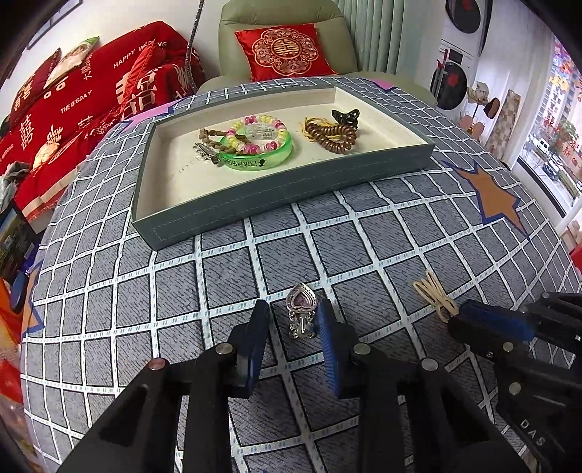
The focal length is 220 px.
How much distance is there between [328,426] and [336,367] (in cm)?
5.3

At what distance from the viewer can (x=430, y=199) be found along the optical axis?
180 mm

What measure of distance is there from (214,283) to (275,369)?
0.065 metres

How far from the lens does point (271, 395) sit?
10.0 cm

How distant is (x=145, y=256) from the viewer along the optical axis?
0.481 feet

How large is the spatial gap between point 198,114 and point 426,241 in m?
0.312

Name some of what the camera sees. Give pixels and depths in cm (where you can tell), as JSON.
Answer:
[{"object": "beaded bracelet", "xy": [256, 133]}, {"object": "green bangle", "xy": [261, 158]}, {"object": "silver heart-shaped hair clip", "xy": [301, 316], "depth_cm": 12.2}, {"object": "grey tray", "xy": [255, 204], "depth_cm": 15.8}, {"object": "red cushion", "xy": [284, 51]}, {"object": "red-covered sofa", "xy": [73, 106]}]

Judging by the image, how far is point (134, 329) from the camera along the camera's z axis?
116 mm

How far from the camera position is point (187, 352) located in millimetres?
111

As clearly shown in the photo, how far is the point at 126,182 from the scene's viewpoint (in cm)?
20.8

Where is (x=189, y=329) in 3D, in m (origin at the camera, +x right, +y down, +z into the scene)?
(-0.063, 0.049, 0.119)

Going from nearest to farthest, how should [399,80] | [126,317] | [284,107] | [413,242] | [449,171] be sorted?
[126,317]
[413,242]
[449,171]
[284,107]
[399,80]

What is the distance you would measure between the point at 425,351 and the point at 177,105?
1.824 feet

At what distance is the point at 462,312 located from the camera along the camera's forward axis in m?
0.116

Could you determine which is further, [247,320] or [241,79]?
[241,79]

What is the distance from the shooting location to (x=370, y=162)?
170 mm

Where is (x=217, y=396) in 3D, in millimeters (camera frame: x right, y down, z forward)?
(-23, 44, 54)

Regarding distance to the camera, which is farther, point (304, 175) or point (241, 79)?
point (241, 79)
